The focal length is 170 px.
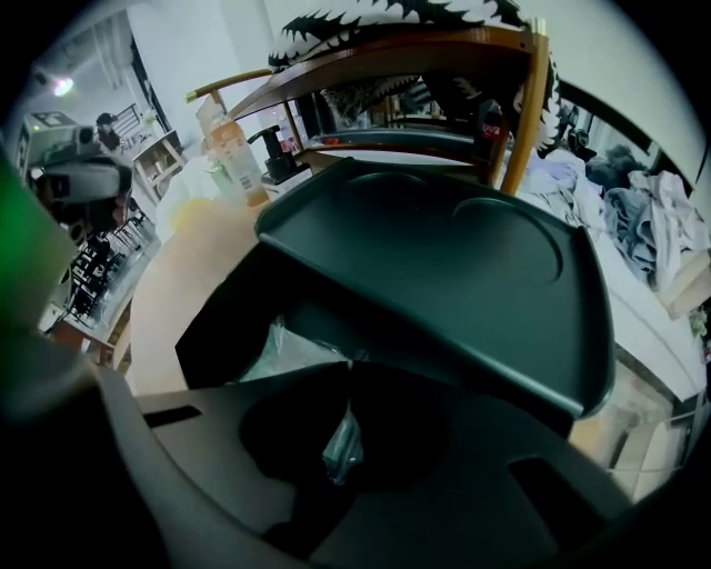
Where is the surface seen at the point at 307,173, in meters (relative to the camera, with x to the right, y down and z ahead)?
(-0.078, -0.179, 0.247)

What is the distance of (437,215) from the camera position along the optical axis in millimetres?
116

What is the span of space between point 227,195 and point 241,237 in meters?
0.22

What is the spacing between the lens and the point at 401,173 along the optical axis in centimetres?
14.9

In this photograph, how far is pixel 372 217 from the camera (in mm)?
125

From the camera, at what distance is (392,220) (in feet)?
0.39

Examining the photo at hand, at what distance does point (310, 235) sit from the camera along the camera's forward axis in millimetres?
125

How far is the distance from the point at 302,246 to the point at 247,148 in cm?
32.1

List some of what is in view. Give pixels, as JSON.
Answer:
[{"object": "raised lid", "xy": [468, 267]}, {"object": "small package", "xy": [342, 447]}]

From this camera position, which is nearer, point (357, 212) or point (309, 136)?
point (357, 212)

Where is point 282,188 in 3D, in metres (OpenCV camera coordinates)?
(-0.112, -0.147, 0.234)

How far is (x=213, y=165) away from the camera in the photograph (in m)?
0.28

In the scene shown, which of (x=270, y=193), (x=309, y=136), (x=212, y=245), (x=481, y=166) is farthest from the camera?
(x=309, y=136)

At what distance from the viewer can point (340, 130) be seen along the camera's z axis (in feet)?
3.01

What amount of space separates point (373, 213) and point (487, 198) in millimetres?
103

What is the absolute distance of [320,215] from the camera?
5.37 inches

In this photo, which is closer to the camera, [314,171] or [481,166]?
[481,166]

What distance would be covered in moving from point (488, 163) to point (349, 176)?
16.69 inches
